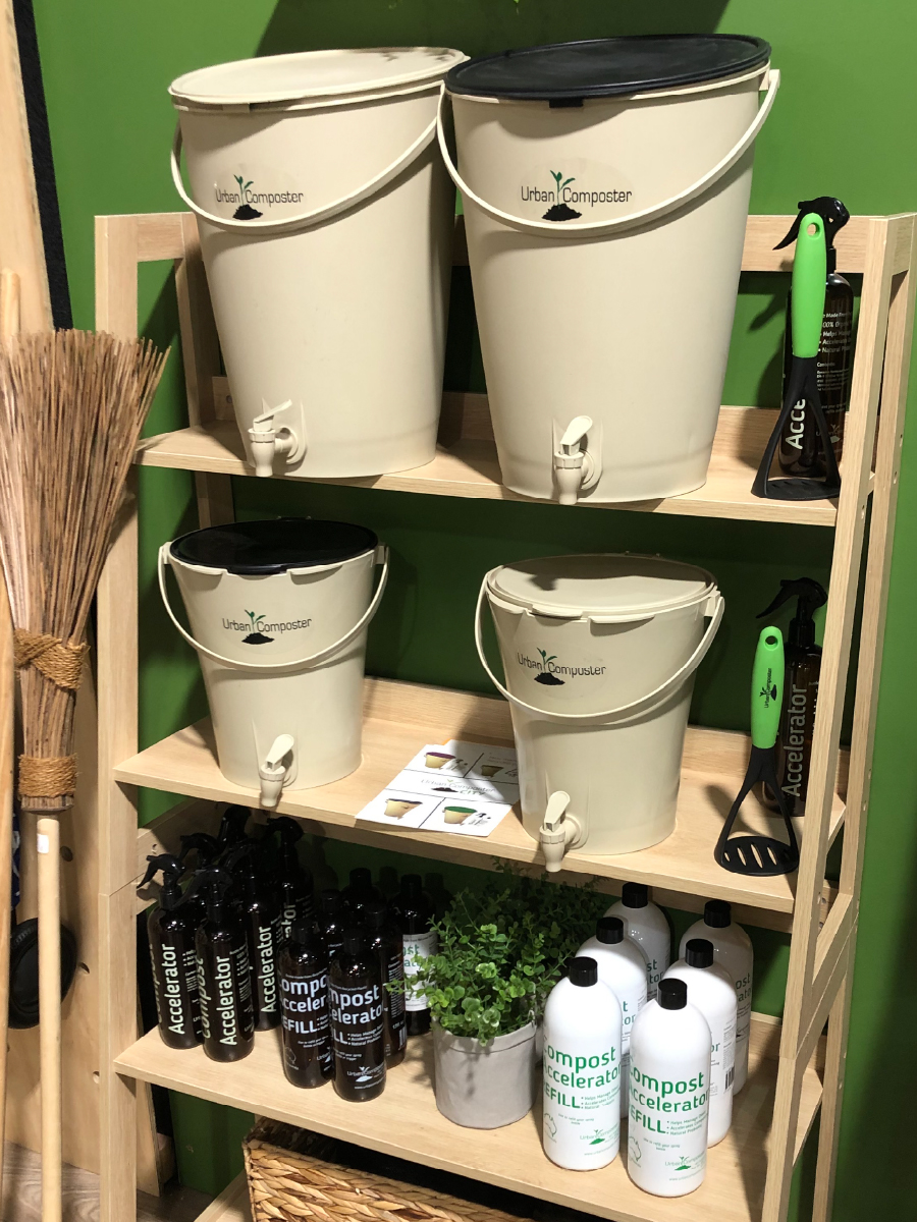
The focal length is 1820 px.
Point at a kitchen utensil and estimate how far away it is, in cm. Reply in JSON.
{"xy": [762, 769], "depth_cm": 179.2}
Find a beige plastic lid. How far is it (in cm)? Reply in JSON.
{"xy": [313, 75], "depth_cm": 179.9}
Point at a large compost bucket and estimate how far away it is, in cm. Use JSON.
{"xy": [607, 251], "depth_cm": 158.6}
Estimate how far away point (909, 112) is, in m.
1.778
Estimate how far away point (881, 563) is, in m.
1.865
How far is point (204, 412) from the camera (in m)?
2.156
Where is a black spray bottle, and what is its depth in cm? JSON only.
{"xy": [830, 354], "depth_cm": 175.3}
